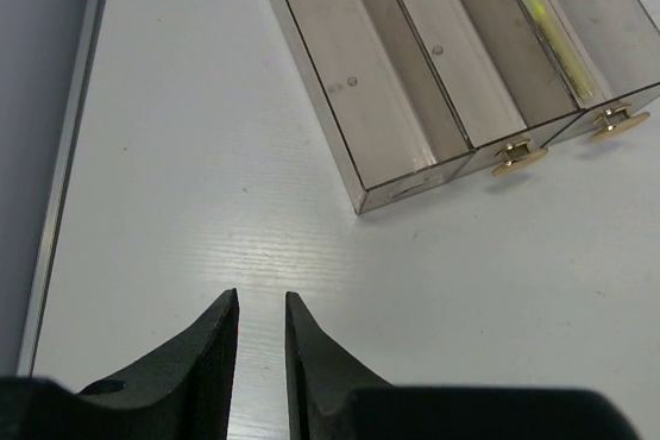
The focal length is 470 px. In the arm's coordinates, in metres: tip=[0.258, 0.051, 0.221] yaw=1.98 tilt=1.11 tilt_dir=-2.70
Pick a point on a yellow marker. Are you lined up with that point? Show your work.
Yellow marker: pixel (566, 54)
Where the gripper would land if lowered straight down: (291, 330)
Offset right in the picture ≈ 0.230 m
Offset up in the picture ≈ 0.229 m
Picture right, in the arm's axes = (cos(yaw), sin(yaw)) = (cos(1.98), sin(1.98)) = (-0.398, 0.917)
Picture up, in the arm's axes = (-sin(yaw), cos(yaw)) = (-0.917, -0.398)
Move = offset right · picture right + offset up · picture up = 0.230 · (-0.398, 0.917) + 0.229 · (-0.917, -0.398) = (-0.302, 0.120) m
Target = tip + move = (0.258, 0.051) + (-0.302, 0.120) = (-0.044, 0.171) m
Length of the move = √((-0.302)² + 0.120²) = 0.325 m
Lined up (within 0.02 m)? 0.325 ≥ 0.02, so no
